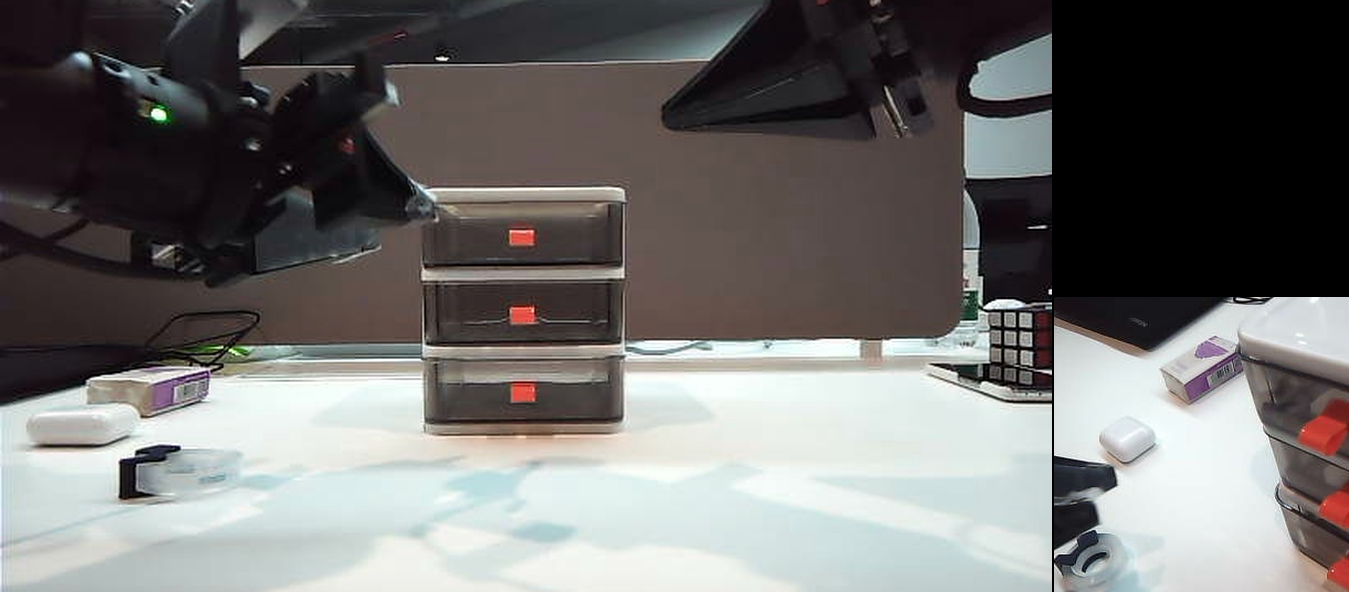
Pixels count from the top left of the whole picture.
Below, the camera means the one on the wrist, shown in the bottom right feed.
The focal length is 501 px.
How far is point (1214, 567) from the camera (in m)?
0.35
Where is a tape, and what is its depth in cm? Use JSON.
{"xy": [1094, 561], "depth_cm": 39.5}
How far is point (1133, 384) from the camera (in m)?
0.59
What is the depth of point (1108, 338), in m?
0.72
